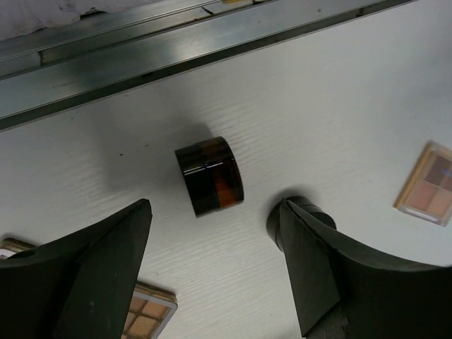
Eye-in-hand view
left or right of the jaws: the small square brown palette at <424, 198>
Answer: right
The small square brown palette at <424, 198>: still ahead of the fingertips after they advance 4 cm in the direction they face? Yes or no?
Answer: yes
